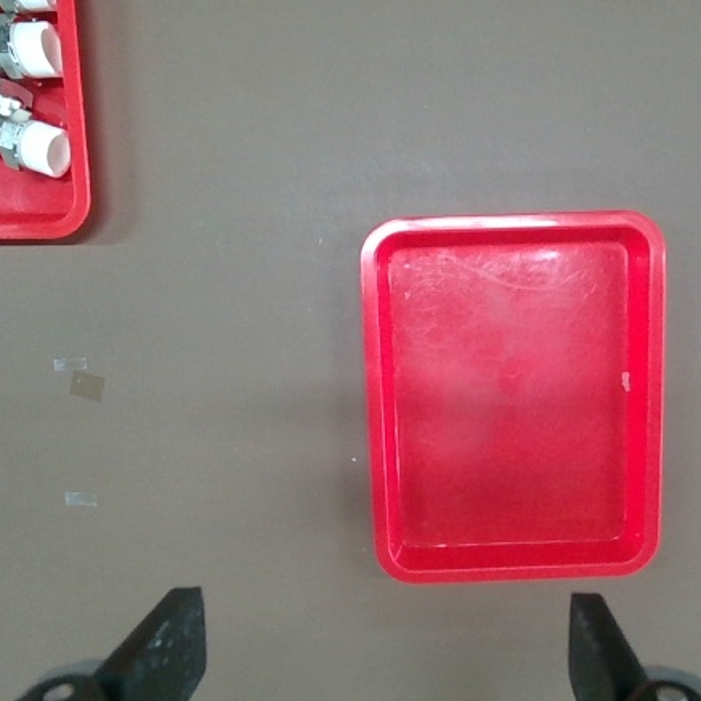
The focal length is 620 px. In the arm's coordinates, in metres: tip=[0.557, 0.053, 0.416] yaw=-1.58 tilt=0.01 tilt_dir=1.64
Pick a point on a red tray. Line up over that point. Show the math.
Red tray: at (514, 328)
Spot straight below the gripper: (421, 390)
Error right in the image ≈ 0.087 m
Error up in the image ≈ 0.057 m
Image right, in the arm's axes = (cos(yaw), sin(yaw)) = (cos(-1.58), sin(-1.58)) = (-0.009, -1.000)
Image up, in the arm's axes = (-sin(yaw), cos(yaw)) = (1.000, -0.009)
Move = error right · image right + error up · image up = 0.087 · (-0.009, -1.000) + 0.057 · (1.000, -0.009) = (0.056, -0.088) m
New position = tip + move = (0.557, 0.053) + (0.056, -0.088) = (0.613, -0.035) m
Length of the move = √(0.056² + (-0.088)²) = 0.104 m
Already lined up (within 0.02 m)? 0.104 ≥ 0.02, so no
